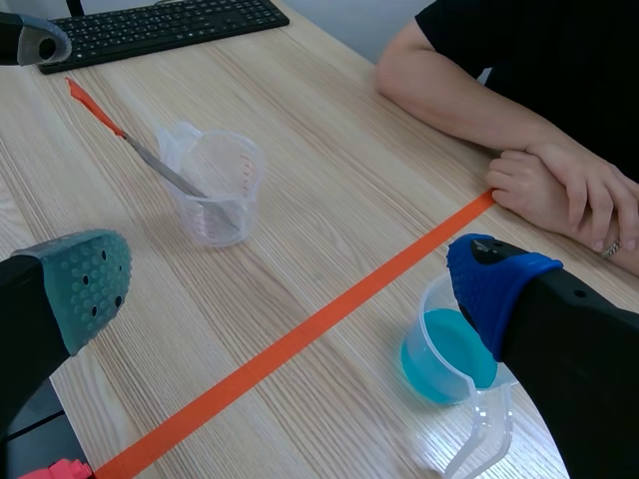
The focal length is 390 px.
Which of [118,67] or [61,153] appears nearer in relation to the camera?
[61,153]

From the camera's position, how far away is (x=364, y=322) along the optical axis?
0.373 meters

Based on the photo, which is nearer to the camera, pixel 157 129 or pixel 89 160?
pixel 89 160

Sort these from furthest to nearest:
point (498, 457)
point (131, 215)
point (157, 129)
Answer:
point (157, 129) > point (131, 215) > point (498, 457)

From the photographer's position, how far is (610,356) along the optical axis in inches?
2.53

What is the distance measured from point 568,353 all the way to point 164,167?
34.7 centimetres

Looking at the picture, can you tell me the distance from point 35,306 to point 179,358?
0.892 ft

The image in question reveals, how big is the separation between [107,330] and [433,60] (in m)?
0.517

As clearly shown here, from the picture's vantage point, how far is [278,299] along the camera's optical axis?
37.6cm

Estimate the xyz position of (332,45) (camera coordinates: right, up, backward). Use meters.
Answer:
(0.013, 0.345, -0.696)

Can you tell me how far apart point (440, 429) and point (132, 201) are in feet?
1.246

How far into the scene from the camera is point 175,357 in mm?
329

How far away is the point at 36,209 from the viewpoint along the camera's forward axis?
1.312ft

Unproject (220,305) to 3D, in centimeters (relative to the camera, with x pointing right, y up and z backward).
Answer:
(-9.8, -6.4, -36.4)

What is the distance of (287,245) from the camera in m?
0.416

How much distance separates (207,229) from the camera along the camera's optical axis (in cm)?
36.3

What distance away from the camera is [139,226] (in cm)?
40.5

